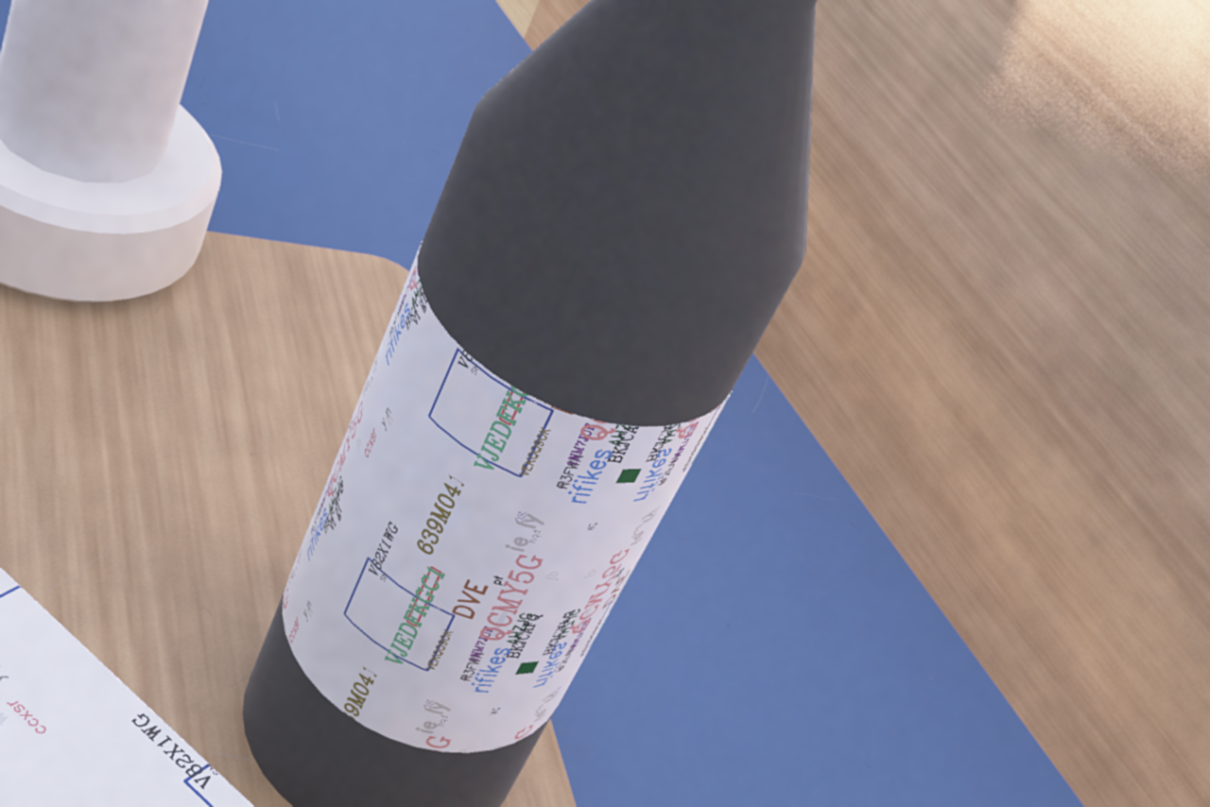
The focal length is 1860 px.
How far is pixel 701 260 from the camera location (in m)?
0.364

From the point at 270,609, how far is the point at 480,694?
0.103 m

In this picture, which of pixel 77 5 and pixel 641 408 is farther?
pixel 77 5

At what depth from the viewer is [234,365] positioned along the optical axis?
589 mm

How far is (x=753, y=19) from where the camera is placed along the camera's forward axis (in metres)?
0.350

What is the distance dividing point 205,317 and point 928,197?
312mm

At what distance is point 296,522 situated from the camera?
0.547 m

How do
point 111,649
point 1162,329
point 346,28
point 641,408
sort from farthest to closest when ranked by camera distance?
point 346,28 > point 1162,329 > point 111,649 > point 641,408

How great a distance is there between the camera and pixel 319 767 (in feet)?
1.507

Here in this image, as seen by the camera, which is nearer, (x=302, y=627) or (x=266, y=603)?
(x=302, y=627)

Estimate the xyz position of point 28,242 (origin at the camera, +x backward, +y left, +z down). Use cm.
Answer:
(-56.1, 17.4, -4.9)

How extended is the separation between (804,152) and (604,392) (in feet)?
0.207

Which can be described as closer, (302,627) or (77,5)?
(302,627)

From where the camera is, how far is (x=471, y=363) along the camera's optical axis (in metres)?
0.385

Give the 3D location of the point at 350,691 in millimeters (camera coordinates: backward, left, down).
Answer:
(-442, 61, 68)

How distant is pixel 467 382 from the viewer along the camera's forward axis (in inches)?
15.24

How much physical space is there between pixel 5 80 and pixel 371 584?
23.3 cm

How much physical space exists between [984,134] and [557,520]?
392 millimetres

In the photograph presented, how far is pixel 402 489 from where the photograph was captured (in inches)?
16.11

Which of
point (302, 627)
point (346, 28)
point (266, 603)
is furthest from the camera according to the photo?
point (346, 28)

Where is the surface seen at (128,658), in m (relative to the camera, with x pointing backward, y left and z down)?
(-0.486, 0.125, 0.067)

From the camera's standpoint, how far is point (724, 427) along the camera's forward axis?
667 mm

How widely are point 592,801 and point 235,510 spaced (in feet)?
0.437
